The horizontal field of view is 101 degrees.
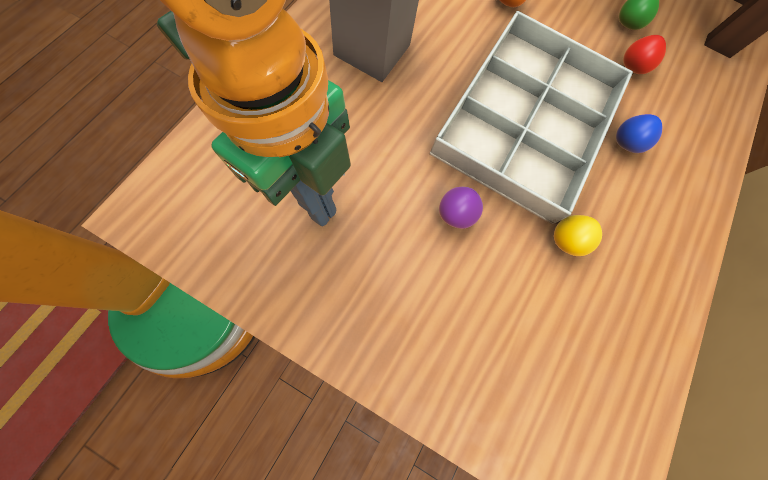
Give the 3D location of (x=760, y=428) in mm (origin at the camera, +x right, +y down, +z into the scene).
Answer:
(963, 482, 819)

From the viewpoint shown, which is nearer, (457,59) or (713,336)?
(457,59)

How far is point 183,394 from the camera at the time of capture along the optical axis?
3.385 feet

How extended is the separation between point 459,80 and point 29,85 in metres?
1.78

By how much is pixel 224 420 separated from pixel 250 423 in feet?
0.27

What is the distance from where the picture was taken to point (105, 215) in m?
0.32

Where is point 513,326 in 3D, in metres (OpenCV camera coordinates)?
(0.131, 0.087, 0.324)

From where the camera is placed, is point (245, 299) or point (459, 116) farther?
point (459, 116)

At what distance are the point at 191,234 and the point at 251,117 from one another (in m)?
0.21

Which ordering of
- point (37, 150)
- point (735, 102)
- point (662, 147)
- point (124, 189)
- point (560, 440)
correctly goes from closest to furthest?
point (560, 440), point (124, 189), point (662, 147), point (735, 102), point (37, 150)

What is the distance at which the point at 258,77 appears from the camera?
0.462 feet

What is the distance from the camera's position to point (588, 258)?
0.35 metres

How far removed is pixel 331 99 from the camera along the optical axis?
0.656 feet

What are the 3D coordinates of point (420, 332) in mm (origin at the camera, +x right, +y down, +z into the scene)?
(36, 91, 314)

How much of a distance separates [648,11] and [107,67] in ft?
5.88

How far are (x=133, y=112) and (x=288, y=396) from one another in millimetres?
1255

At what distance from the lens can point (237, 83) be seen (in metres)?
0.14

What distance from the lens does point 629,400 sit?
31.5 cm

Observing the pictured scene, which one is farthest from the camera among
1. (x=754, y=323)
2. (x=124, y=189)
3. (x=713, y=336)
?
(x=713, y=336)

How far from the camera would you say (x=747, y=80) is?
0.45 m

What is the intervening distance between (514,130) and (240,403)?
112.3 cm

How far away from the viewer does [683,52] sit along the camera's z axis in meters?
0.45

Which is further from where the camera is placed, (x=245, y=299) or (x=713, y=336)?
(x=713, y=336)
